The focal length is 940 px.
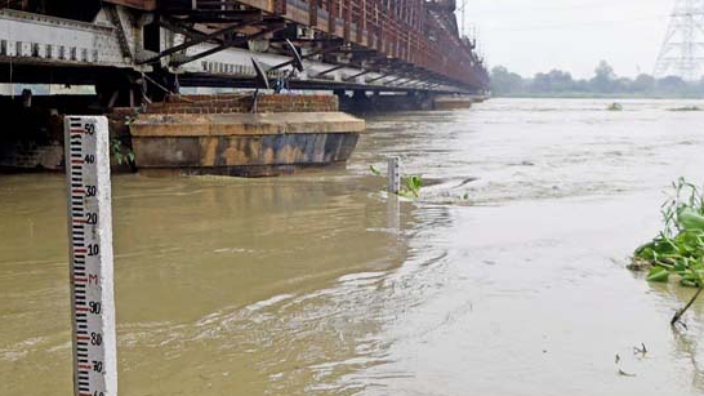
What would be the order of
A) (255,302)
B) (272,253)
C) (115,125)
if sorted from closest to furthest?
(255,302), (272,253), (115,125)

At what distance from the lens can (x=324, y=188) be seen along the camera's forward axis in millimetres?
11566

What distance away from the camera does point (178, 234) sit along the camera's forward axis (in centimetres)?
791

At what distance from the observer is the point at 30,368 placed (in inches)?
164

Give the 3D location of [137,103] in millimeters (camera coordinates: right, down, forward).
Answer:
(-3022, -1325, 13070)

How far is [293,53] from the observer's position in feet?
56.0

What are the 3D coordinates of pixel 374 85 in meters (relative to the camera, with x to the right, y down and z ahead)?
(0.84, -4.21, 35.20)

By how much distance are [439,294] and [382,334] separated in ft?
3.43

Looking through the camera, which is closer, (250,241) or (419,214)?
(250,241)

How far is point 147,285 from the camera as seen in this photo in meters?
5.88

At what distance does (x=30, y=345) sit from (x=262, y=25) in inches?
445

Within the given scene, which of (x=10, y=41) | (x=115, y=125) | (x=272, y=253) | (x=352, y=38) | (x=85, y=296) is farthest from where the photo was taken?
(x=352, y=38)

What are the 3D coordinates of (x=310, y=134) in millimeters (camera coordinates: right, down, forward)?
(-602, -903, 13374)

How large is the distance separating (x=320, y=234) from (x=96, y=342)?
4.85 m

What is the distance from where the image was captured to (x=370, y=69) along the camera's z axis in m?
30.7

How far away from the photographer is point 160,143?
40.0ft

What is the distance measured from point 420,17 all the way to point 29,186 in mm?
38345

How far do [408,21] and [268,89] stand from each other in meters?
28.5

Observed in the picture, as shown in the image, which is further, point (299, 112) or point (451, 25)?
point (451, 25)

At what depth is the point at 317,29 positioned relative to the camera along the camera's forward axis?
692 inches

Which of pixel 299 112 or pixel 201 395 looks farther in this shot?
pixel 299 112

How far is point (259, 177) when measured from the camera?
12636mm

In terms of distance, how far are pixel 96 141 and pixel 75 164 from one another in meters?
0.12
